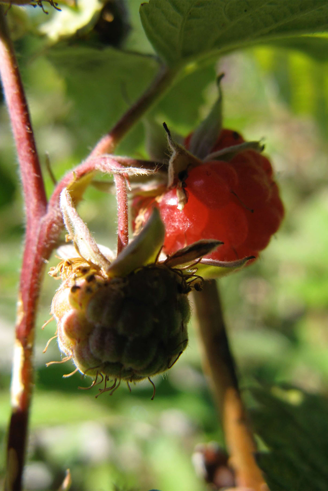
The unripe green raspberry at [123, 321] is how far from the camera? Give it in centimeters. ~6.6 cm.
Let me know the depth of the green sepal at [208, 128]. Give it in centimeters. ~8.4 cm.
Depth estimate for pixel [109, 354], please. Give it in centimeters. ~6.7 cm.
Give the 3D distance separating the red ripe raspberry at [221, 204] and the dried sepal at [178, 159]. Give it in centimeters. ~0.7 cm.
